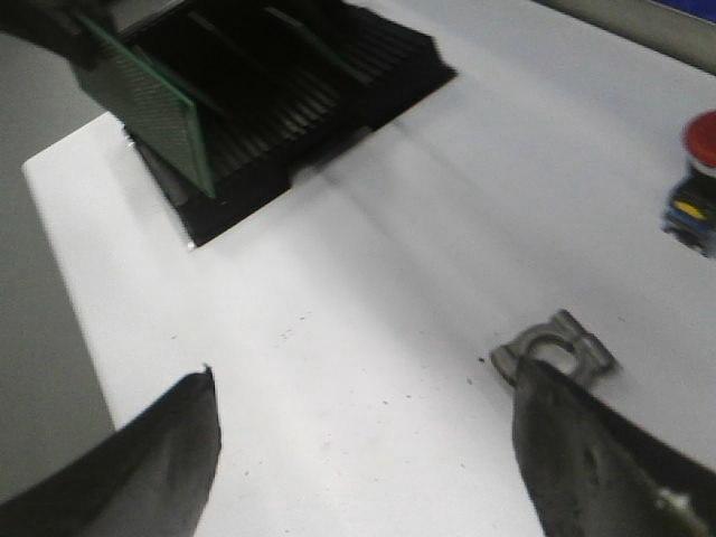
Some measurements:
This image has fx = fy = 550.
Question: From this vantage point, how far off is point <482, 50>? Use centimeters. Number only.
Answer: 49.0

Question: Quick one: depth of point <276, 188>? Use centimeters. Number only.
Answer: 44.6

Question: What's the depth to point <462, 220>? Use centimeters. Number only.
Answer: 38.8

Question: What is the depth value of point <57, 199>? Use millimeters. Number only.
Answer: 524

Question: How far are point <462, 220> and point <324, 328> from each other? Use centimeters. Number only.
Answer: 12.2

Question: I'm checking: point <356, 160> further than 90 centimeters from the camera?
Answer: no

